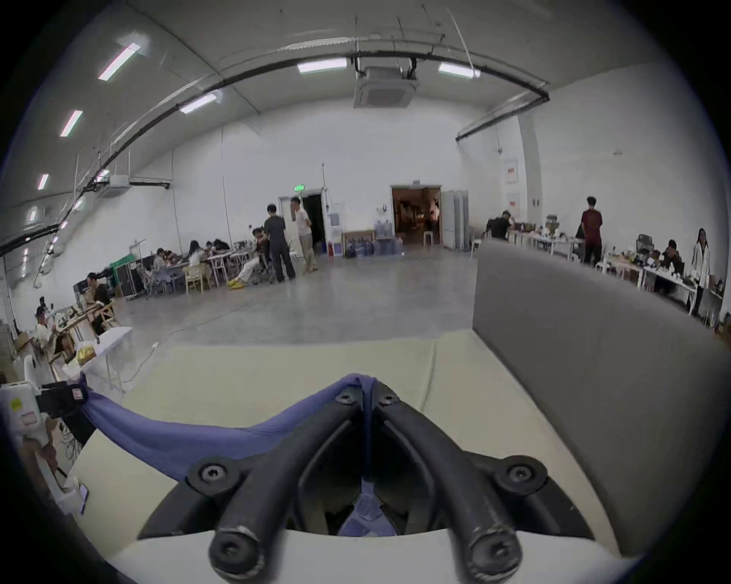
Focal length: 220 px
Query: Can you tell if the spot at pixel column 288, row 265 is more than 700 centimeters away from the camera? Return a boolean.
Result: False
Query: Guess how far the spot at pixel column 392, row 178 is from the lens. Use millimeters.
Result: 6056 millimeters
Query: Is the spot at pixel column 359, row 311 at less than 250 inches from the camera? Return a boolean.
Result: True
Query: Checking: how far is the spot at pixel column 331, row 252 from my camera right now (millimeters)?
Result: 6617 millimeters
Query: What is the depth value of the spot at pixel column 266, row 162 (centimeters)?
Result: 563.2 centimeters
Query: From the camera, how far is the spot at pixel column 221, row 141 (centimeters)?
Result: 516.1 centimeters
